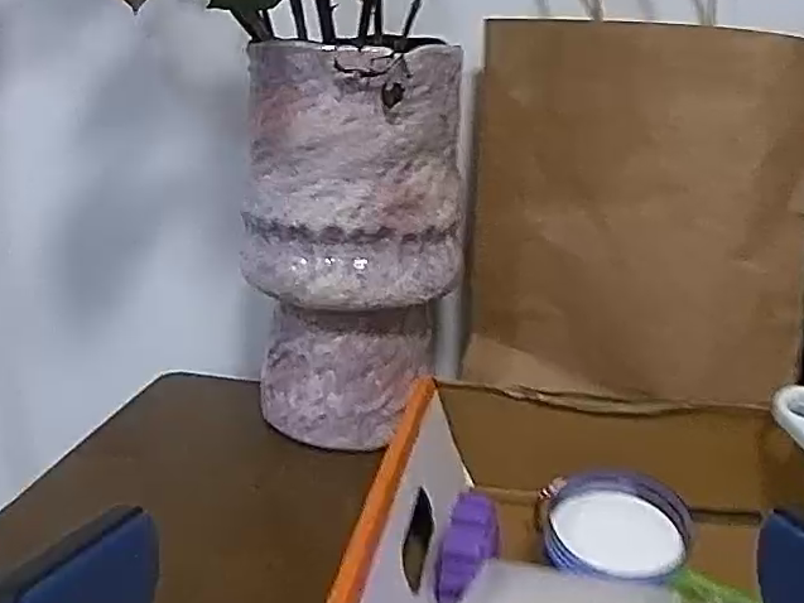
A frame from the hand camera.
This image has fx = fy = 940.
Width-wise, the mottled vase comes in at 12.8 cm.
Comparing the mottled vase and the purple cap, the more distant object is the mottled vase.
